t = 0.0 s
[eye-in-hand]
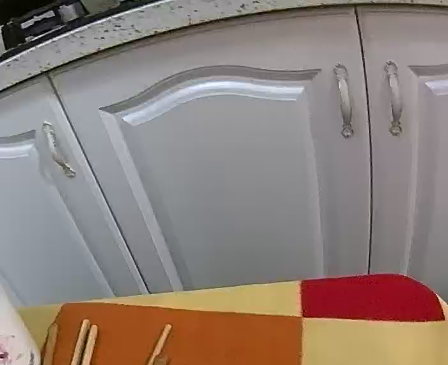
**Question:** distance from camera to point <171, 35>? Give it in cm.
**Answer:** 50.7 cm.

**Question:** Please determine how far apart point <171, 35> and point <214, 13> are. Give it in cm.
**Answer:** 7.1 cm.

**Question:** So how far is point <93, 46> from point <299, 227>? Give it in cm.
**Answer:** 42.4 cm.

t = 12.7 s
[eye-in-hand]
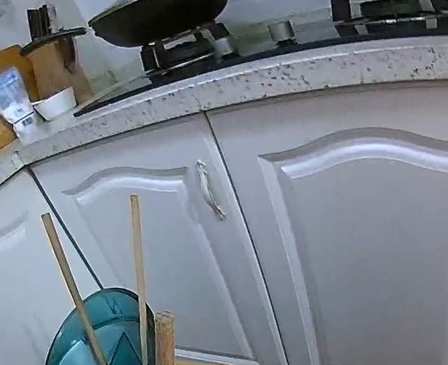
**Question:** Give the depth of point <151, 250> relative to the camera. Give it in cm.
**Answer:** 79.0 cm.

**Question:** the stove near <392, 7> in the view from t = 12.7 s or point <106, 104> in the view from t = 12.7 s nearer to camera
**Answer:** The stove near <392, 7> in the view from t = 12.7 s.

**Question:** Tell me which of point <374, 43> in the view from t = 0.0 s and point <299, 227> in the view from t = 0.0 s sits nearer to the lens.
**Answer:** Point <374, 43> in the view from t = 0.0 s.

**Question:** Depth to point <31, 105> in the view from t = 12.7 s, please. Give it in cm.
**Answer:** 101.5 cm.

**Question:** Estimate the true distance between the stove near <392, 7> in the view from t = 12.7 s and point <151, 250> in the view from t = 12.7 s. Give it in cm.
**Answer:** 67.2 cm.

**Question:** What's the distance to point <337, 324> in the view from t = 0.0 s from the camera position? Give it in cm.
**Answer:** 31.0 cm.

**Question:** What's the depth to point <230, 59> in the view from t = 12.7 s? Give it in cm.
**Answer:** 59.4 cm.

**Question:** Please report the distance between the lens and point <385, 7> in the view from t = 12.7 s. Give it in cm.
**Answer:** 63.6 cm.

